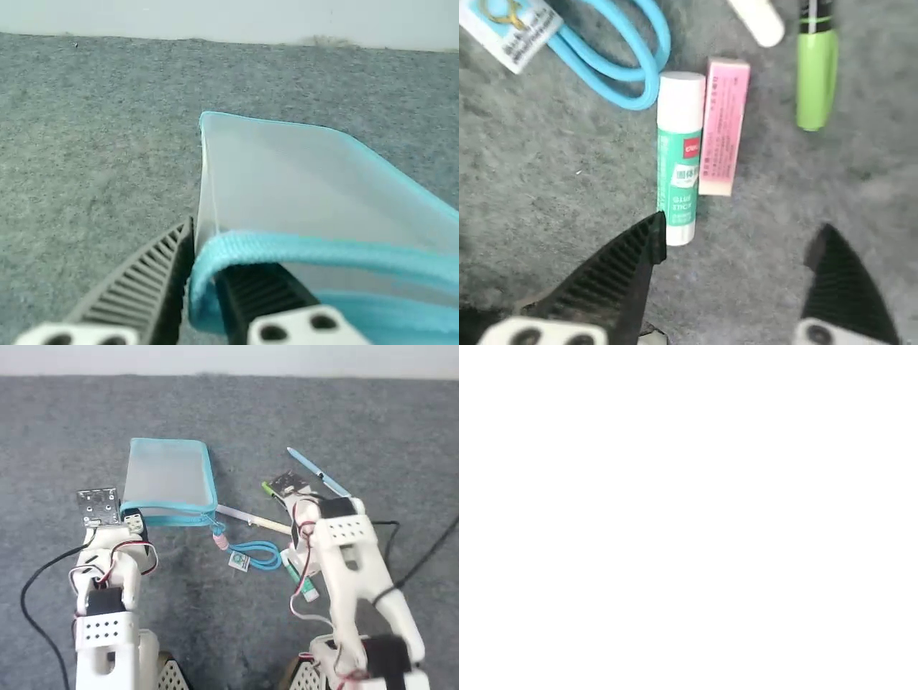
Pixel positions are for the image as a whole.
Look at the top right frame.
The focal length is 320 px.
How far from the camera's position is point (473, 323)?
0.700 feet

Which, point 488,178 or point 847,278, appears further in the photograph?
point 488,178

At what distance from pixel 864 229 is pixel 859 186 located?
2.7cm

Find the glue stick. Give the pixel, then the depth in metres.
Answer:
(679,154), 0.141 metres

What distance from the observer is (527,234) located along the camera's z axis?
7.41 inches

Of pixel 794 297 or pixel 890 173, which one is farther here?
pixel 794 297

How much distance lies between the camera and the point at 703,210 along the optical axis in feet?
0.571

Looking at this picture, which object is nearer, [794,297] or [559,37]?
[559,37]

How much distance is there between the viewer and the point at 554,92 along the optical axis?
15.0 centimetres

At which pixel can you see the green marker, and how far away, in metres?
(817, 79), 0.134 metres

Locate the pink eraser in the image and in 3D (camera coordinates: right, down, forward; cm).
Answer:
[723, 126], at (1.3, -2.0, 13.9)

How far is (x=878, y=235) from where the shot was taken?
0.576 ft

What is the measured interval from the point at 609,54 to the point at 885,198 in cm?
15.1

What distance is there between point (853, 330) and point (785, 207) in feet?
0.319

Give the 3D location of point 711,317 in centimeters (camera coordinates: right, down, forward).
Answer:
(1.1, 9.3, 21.0)

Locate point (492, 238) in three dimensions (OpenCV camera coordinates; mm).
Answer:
(-119, 38, 191)

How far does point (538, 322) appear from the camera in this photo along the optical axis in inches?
2.93

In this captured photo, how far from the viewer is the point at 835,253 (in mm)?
104

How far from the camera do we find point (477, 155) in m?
0.166

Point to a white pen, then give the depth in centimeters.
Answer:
[760,17], 12.6 centimeters

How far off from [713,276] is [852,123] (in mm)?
114
